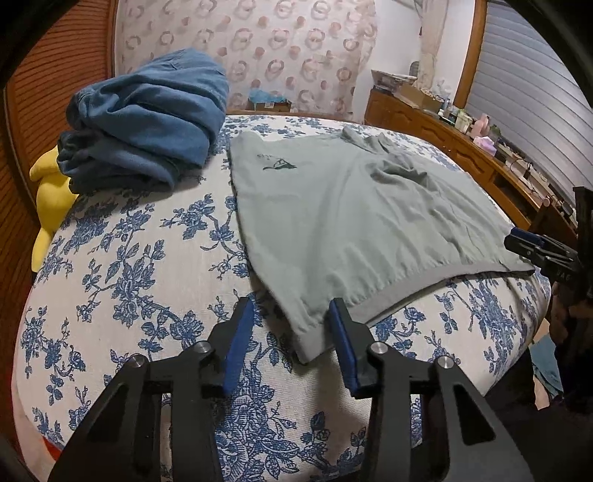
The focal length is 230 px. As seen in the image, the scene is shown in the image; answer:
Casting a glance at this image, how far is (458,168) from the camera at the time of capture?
38.6 centimetres

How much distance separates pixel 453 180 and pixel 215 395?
0.438 metres

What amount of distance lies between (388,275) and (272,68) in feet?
6.716

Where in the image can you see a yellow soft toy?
(48,208)

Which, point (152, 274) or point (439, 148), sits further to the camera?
point (439, 148)

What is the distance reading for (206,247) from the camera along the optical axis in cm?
15.3

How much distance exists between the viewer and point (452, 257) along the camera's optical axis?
0.177 meters

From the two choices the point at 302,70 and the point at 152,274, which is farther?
the point at 302,70

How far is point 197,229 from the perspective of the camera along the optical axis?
163 millimetres

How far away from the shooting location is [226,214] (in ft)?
0.582

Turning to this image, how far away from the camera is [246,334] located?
0.318 ft

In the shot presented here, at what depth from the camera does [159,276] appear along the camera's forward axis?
0.432 ft

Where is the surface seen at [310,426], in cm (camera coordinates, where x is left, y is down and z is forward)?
(-0.9, 8.6, 8.6)

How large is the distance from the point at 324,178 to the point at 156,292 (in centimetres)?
18.4

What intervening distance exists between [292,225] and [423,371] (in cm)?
13.3

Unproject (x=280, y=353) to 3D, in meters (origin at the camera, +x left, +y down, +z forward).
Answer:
(0.005, 0.055, 0.112)

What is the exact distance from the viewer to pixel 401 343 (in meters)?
0.122

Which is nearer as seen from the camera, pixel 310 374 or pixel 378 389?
pixel 378 389
